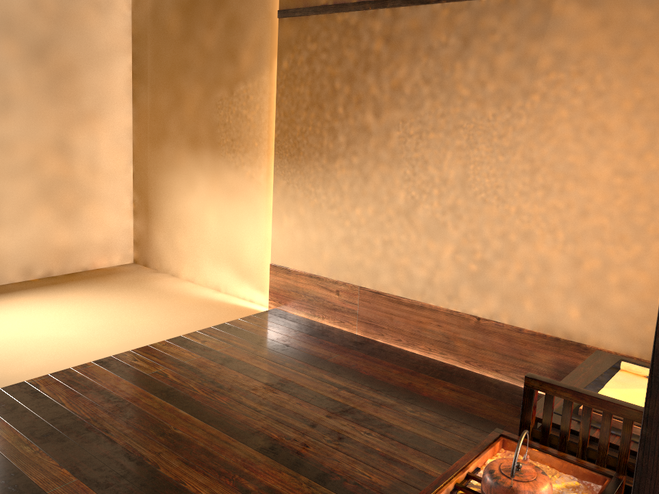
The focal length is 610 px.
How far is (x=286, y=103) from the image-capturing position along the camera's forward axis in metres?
4.07

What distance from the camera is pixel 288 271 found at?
4245 mm

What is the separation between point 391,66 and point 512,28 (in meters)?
0.74

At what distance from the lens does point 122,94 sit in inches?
203

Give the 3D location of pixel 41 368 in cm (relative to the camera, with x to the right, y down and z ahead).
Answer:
(-155, 65, 330)

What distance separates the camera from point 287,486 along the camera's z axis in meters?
2.28

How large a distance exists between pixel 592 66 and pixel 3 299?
4.06 m

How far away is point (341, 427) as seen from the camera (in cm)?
273

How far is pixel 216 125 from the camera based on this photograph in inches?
182

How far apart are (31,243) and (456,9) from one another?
3626mm

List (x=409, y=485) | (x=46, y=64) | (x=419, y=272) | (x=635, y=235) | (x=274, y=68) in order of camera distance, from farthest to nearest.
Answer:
(x=46, y=64)
(x=274, y=68)
(x=419, y=272)
(x=635, y=235)
(x=409, y=485)

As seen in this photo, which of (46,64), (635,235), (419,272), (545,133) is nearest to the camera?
(635,235)

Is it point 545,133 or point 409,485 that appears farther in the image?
point 545,133

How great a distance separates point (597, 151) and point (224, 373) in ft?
7.13

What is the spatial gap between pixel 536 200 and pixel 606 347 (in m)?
0.79

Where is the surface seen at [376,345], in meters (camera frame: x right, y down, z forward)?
(0.29, 0.60, 3.74)

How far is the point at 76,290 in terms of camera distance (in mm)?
4645

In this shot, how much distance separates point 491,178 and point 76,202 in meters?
3.46

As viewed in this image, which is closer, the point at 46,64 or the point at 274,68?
the point at 274,68

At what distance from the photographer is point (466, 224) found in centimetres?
334

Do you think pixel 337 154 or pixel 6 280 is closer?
pixel 337 154

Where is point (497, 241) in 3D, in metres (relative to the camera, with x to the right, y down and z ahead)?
(0.90, -0.03, 3.23)

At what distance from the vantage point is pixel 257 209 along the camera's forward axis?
4.46 m
